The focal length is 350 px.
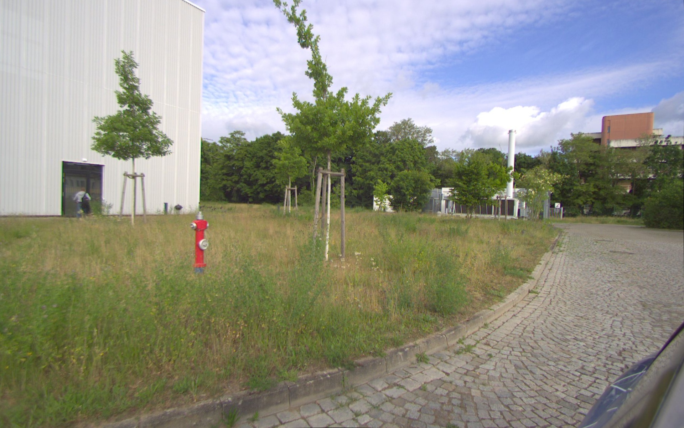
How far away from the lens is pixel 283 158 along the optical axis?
1999cm

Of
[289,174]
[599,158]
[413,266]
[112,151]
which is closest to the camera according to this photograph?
[413,266]

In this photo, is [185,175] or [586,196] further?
[586,196]

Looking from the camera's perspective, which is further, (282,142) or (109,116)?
(109,116)

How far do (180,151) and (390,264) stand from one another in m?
21.4

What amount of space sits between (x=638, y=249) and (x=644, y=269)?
6.52 m

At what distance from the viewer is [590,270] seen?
8815 mm

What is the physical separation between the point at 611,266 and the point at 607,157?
63.4 m

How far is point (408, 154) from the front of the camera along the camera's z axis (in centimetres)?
5977

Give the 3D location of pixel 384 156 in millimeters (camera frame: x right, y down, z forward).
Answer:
(8407, -9331, 63757)

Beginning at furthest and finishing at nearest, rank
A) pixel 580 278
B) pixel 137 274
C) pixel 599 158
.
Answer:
pixel 599 158
pixel 580 278
pixel 137 274

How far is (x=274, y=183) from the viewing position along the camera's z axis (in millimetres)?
72915

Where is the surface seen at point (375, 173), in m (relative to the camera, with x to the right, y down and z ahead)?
(6.53, -5.95, 60.90)

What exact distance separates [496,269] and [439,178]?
2351 inches

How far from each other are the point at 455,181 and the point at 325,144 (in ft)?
57.3

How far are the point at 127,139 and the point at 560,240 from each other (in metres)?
18.8

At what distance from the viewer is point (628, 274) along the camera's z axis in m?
8.42

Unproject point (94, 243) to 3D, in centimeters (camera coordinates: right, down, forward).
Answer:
(-591, 78, 860)

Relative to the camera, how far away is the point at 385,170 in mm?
59490

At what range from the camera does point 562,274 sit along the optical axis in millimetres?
8264

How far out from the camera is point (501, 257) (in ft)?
28.1

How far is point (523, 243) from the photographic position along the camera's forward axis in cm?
1296

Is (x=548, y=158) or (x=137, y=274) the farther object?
(x=548, y=158)
